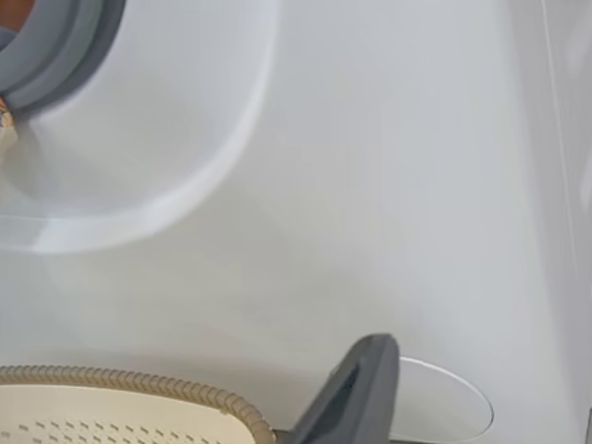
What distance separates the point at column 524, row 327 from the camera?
The point at column 524, row 327 is at a depth of 33.8 cm.
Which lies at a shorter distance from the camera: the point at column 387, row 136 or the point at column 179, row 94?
Of the point at column 387, row 136 and the point at column 179, row 94, the one in front from the camera's view is the point at column 387, row 136.
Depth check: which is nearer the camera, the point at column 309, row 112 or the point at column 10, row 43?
Of the point at column 309, row 112 and the point at column 10, row 43, the lower depth value goes to the point at column 309, row 112.
